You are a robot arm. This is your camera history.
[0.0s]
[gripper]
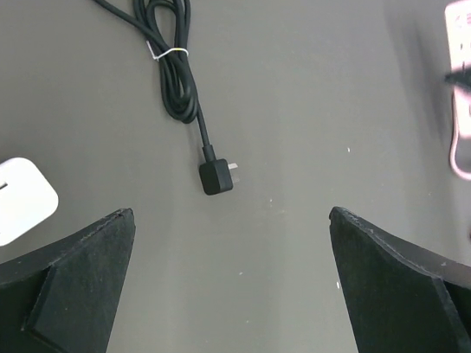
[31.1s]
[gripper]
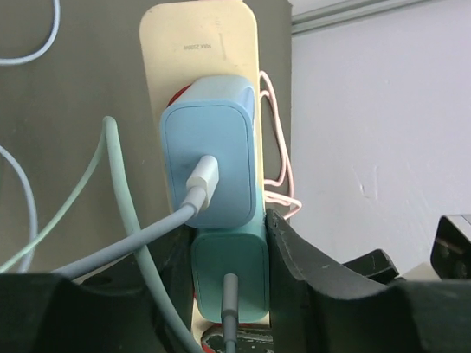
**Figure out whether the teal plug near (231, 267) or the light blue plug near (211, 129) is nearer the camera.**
The light blue plug

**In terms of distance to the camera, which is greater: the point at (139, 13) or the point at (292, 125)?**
The point at (292, 125)

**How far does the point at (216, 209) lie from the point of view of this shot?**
~10.9 cm

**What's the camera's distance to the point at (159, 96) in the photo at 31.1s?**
~13.4 cm

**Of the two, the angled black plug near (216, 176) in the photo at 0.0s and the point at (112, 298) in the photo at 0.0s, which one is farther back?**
The angled black plug near (216, 176) in the photo at 0.0s

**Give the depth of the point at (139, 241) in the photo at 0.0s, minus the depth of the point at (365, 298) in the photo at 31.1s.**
28.5 cm

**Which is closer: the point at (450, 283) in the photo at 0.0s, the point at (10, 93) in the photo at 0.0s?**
The point at (450, 283) in the photo at 0.0s

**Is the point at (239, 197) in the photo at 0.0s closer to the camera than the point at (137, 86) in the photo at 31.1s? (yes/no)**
No

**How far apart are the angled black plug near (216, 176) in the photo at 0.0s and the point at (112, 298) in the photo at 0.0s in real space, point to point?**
~22.5 cm

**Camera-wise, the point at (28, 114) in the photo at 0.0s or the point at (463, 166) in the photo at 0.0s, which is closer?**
The point at (28, 114) in the photo at 0.0s

